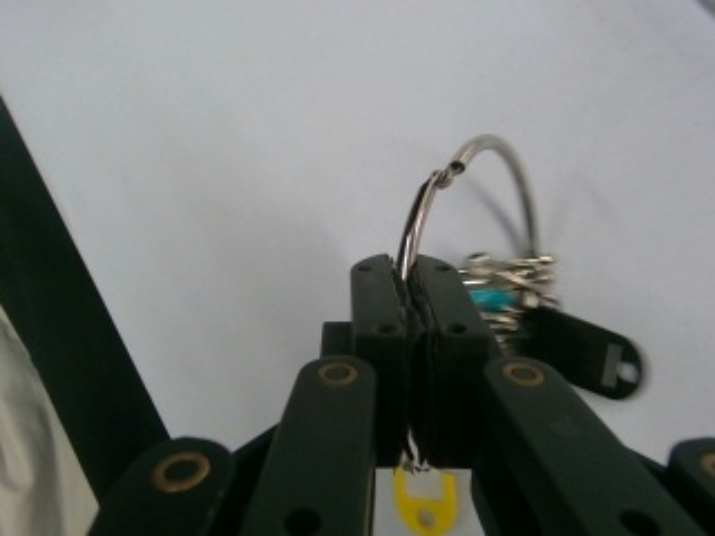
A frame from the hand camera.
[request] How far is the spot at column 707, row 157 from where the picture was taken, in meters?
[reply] 0.164 meters
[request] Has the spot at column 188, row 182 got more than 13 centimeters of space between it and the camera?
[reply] yes
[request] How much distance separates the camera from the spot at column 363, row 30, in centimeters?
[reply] 19.3 centimeters
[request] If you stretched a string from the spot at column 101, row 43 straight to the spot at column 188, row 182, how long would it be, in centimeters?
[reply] 8.1 centimeters
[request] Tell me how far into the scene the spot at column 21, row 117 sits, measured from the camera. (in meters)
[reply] 0.223 meters
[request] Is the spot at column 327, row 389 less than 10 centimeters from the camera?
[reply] yes
